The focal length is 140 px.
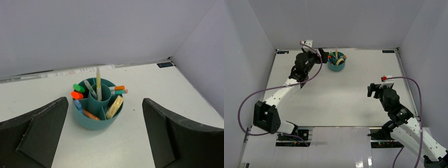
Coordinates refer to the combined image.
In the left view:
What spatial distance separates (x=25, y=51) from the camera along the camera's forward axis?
0.456 meters

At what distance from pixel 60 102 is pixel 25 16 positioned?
36.7 centimetres

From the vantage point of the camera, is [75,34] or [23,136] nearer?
[23,136]

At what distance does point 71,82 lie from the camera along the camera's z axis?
523 millimetres

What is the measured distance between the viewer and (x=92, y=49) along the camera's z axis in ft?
1.849

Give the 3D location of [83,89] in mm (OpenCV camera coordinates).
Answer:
(-74, 13, 388)

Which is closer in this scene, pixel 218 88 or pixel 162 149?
pixel 162 149

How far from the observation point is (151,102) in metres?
0.125

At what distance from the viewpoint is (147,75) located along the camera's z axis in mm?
658

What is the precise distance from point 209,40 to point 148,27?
0.321 m

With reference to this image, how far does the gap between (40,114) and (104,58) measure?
0.554 meters

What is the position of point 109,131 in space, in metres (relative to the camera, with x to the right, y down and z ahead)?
(0.002, 0.147, 0.441)

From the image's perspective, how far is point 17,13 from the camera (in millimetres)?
360

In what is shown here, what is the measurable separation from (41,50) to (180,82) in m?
0.639

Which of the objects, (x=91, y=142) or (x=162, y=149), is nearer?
(x=162, y=149)

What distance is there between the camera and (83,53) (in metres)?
0.563

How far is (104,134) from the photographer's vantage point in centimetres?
42.9
